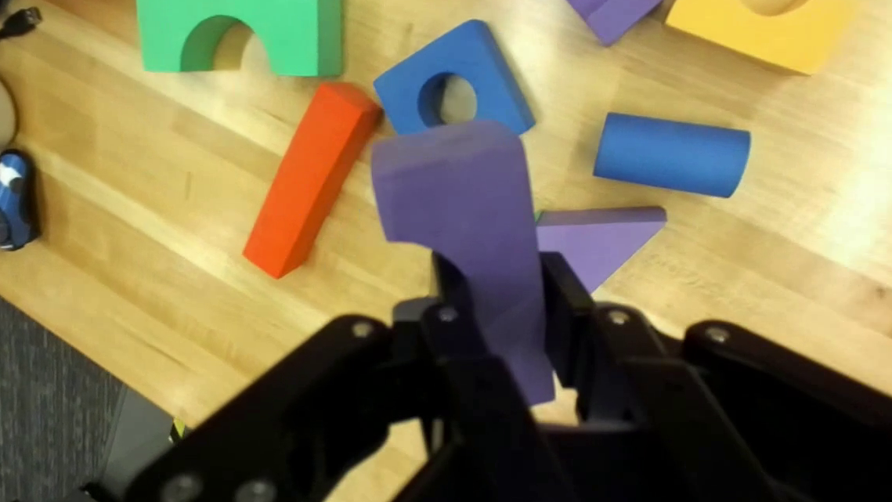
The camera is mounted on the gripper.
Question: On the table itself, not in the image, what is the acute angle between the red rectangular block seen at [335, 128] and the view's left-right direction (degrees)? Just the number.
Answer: 59

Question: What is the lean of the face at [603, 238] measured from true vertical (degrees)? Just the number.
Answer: 80

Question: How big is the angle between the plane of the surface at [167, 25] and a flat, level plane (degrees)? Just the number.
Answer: 1

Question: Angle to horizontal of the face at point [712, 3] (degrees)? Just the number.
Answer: 7

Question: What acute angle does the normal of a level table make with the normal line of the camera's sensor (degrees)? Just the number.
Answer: 24

